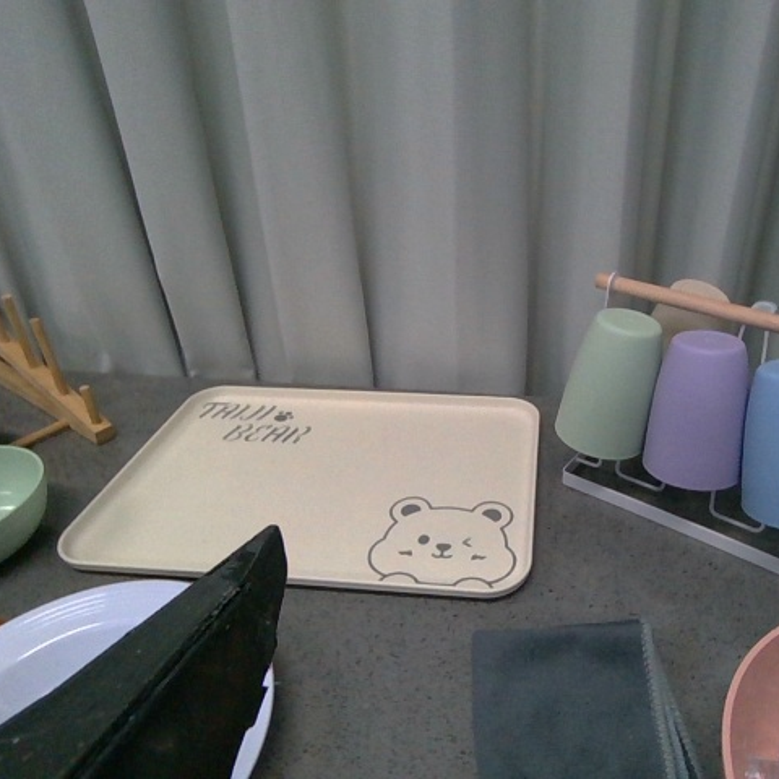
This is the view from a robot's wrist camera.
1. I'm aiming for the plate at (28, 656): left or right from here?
Left.
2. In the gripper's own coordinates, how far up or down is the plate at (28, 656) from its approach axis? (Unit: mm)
274 mm down.
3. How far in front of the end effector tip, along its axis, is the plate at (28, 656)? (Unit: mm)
Approx. 191 mm.
